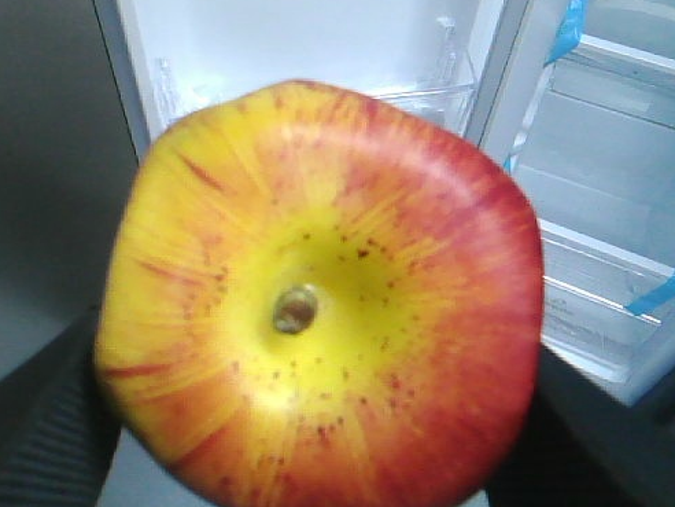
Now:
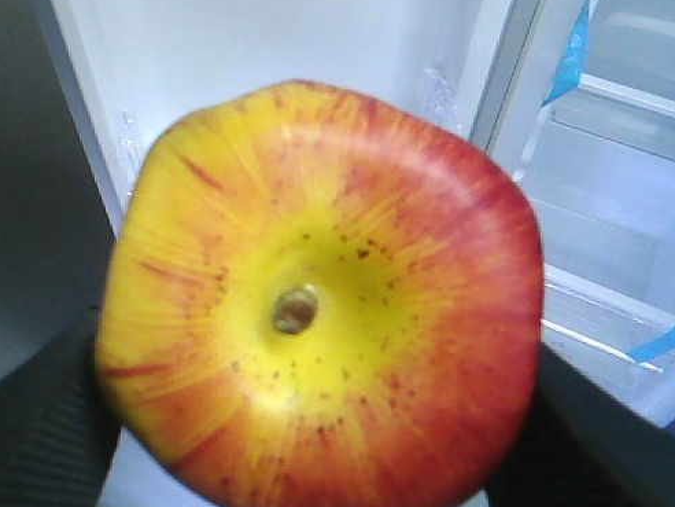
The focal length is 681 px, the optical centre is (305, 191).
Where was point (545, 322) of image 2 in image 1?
[547, 281]
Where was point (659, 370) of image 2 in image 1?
[657, 321]
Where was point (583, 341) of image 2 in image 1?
[584, 297]
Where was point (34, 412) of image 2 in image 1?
on the gripper
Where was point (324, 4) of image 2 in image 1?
out of view
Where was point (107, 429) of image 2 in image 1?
on the gripper
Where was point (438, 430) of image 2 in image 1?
on the gripper
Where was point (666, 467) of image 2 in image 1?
on the gripper
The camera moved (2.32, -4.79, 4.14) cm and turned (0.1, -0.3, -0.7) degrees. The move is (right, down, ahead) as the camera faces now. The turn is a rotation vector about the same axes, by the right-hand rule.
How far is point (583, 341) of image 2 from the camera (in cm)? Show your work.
Same point in image 1: (584, 297)
Lens distortion: small
Without the rotation = (584, 297) rotated by (-0.1, 0.3, 0.7) degrees = (587, 302)
Disparity in y = 302 − 341 = -39 px
Pixels from centre = 302 − 191 = 111 px
Depth = (focal length × move down − pixels from centre × move ahead) ÷ disparity = (681 × (-4.79) − 111 × 4.14) ÷ (-39) = (-3261.99 − 459.54) ÷ (-39) = -3721.53 ÷ (-39) = 95.4 cm
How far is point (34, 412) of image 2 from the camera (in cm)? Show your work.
Same point in image 1: it moves with the camera, so can't triangulate
Depth ≈ 8.1 cm
